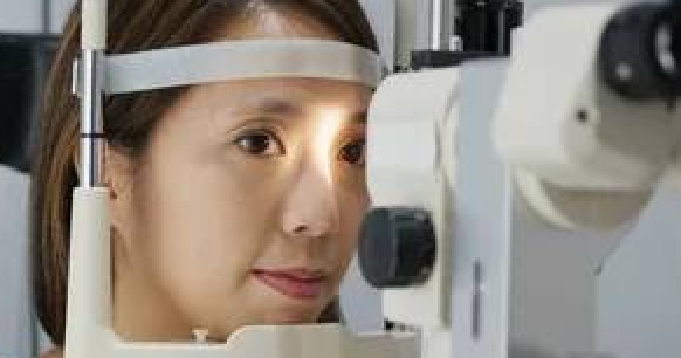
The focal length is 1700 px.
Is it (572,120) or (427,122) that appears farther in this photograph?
(427,122)

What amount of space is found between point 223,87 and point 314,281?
0.51ft

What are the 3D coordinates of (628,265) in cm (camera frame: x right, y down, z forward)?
(32, 10, 190)

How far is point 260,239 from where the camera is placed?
119cm

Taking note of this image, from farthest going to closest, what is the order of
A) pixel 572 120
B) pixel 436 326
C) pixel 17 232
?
pixel 17 232 > pixel 436 326 > pixel 572 120

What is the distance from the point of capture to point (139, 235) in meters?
1.28

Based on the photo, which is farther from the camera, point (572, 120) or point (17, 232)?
point (17, 232)

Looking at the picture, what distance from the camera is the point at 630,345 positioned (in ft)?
6.22

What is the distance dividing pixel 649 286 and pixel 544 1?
0.34 metres

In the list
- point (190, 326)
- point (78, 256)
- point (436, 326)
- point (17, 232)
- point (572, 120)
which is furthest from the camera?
point (17, 232)

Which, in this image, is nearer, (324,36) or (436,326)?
(436,326)

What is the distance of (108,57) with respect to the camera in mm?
1112

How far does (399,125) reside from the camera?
87cm

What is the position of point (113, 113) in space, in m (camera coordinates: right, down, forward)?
(-0.17, -0.05, 1.27)

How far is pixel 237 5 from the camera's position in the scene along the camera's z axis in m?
1.27

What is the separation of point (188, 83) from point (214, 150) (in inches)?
3.8

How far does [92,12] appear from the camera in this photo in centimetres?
103

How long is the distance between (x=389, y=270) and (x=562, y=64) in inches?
6.3

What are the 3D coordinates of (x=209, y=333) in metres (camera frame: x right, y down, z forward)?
(-0.09, 0.11, 1.22)

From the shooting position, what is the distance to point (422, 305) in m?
0.84

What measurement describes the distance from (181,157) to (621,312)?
81 cm

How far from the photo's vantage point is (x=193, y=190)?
1220 millimetres

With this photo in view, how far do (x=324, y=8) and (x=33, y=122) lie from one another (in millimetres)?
560
